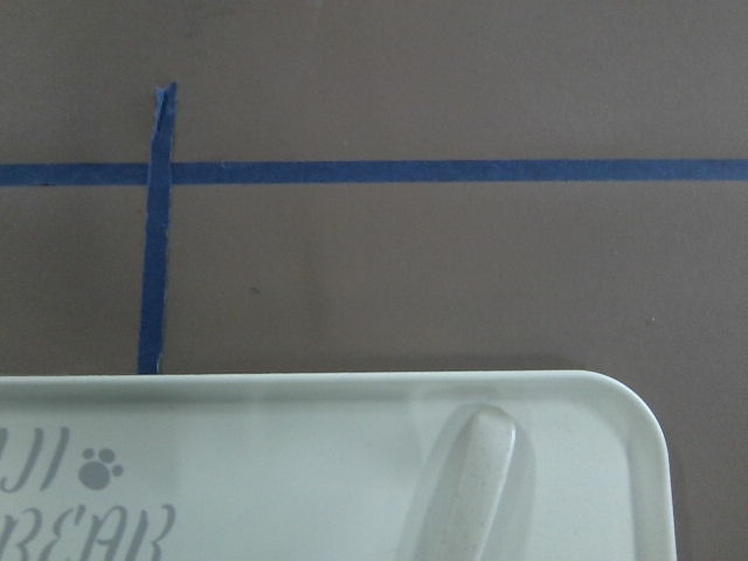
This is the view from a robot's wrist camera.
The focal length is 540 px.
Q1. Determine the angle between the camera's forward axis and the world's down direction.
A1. 10°

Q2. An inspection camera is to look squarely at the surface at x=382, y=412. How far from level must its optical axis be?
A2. 89°

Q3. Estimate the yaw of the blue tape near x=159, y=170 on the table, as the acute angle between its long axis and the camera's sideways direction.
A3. 89°

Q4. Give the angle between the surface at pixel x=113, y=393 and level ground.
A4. 25°

